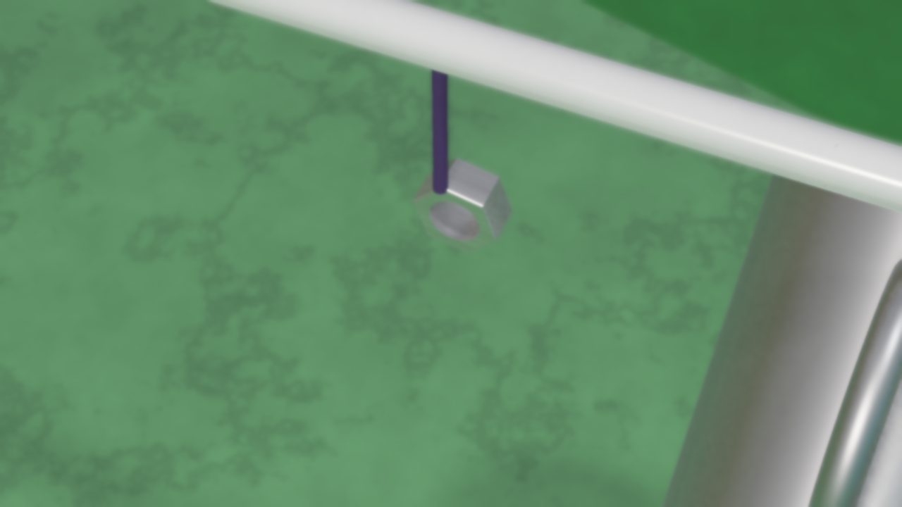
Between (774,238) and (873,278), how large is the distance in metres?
0.031

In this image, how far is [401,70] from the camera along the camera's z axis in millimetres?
949

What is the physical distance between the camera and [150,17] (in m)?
0.974

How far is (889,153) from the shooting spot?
38.0 centimetres

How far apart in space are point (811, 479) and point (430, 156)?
0.492m

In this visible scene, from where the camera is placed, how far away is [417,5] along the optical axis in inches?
16.14

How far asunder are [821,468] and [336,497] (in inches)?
15.95

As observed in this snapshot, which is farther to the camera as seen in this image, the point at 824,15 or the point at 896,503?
the point at 824,15

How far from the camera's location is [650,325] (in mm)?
844

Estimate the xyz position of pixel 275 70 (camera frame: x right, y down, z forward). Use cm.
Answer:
(-8.7, -9.1, 94.9)

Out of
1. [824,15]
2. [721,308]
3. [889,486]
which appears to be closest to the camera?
[889,486]

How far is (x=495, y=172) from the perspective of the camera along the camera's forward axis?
0.904 m

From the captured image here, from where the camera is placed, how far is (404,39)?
407 millimetres

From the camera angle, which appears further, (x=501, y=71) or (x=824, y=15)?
(x=824, y=15)

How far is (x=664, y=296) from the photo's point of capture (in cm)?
85.5

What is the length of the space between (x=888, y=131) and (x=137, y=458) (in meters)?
1.152

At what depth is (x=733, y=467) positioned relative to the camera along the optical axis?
17.75 inches

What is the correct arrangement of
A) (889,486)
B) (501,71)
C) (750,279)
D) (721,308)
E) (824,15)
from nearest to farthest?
(501,71), (889,486), (750,279), (721,308), (824,15)

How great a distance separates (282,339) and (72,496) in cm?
11.6

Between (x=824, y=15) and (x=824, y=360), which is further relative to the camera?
(x=824, y=15)

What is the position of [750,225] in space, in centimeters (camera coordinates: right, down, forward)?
(13.8, -1.3, 88.2)

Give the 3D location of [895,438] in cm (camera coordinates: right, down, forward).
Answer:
(10.0, 4.2, 43.0)

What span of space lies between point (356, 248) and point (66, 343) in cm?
13.7
